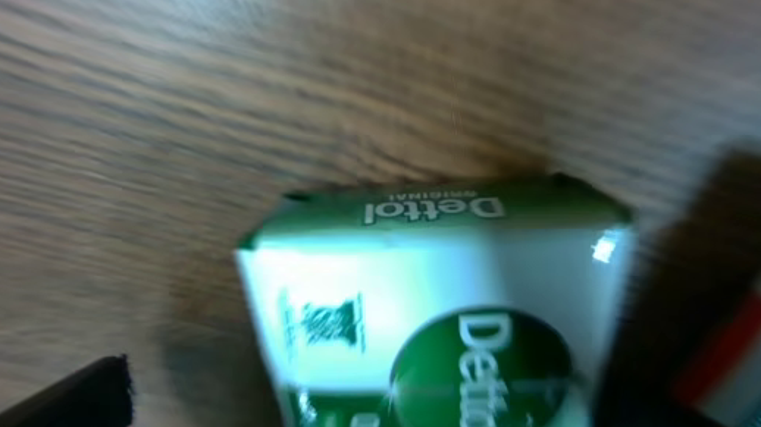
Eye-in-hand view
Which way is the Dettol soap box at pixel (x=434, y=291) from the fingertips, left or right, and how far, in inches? Right: 0.5 inches
